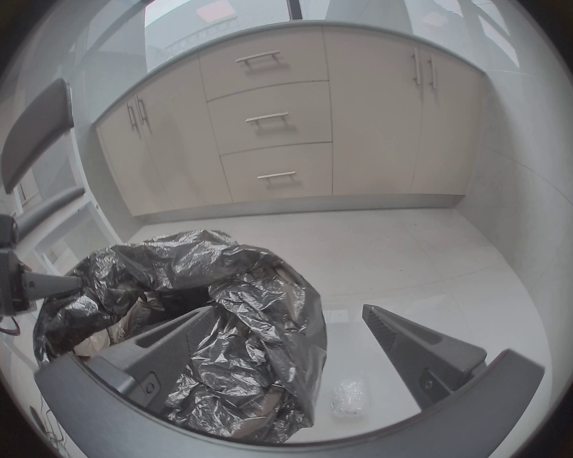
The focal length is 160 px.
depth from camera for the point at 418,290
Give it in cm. 36.9 cm.
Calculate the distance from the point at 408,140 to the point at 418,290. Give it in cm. 55.5 cm.
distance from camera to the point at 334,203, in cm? 73.7 cm.
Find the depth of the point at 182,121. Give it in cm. 49.8 cm.
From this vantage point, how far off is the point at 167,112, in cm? 47.0 cm.
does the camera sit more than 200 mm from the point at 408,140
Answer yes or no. Yes.
